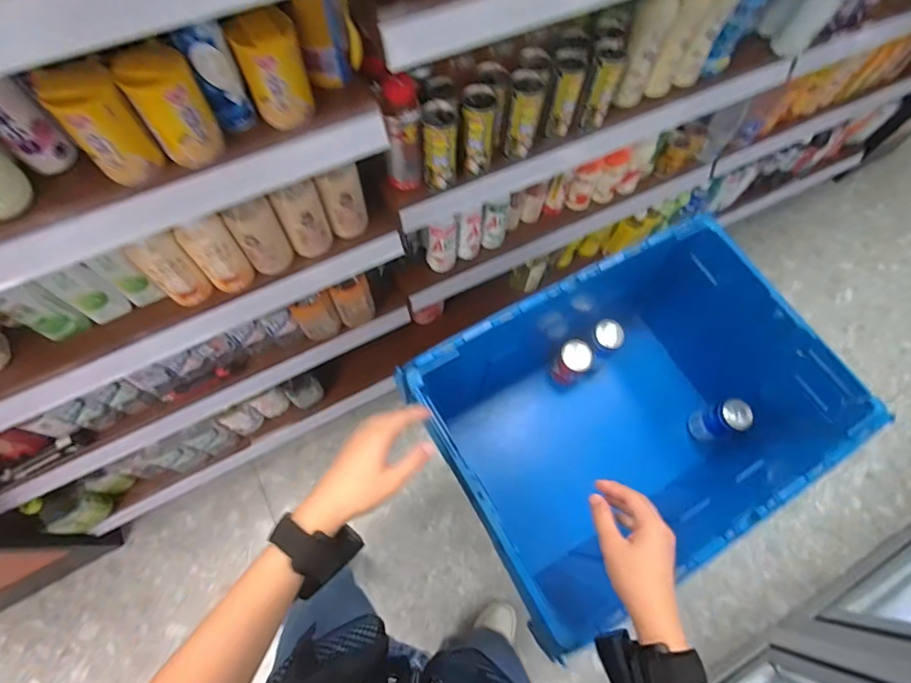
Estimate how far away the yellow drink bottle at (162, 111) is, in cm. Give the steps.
Edges: (133, 47), (214, 162)
True span: about 14.7 cm
Span in the image = sqrt((214 - 133)^2 + (162 - 47)^2) = 141 px
Focal length: about 460 px
Depth = focal length * true span / span in the image = 460 * 14.7 / 141 = 48.0 cm
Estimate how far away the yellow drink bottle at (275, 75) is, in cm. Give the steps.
Edges: (252, 10), (294, 128)
True span: about 13.6 cm
Span in the image = sqrt((294 - 252)^2 + (128 - 10)^2) = 125 px
Depth = focal length * true span / span in the image = 460 * 13.6 / 125 = 50.0 cm
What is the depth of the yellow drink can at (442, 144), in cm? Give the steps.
Edges: (439, 98), (439, 191)
True span: about 14.2 cm
Span in the image = 191 - 98 = 93 px
Depth = focal length * true span / span in the image = 460 * 14.2 / 93 = 70.2 cm
